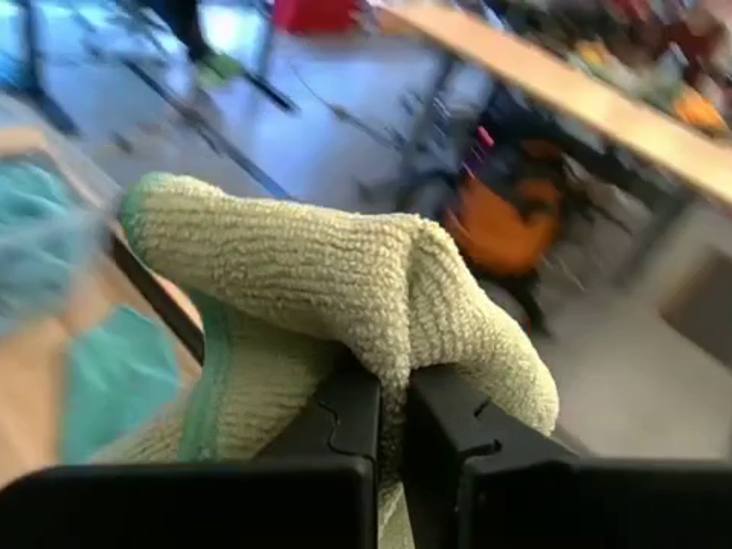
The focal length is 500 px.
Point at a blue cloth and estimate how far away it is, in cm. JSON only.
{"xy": [124, 371], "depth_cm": 52.0}
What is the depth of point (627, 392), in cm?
209.5
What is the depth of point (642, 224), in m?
2.718
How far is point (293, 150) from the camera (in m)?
2.838
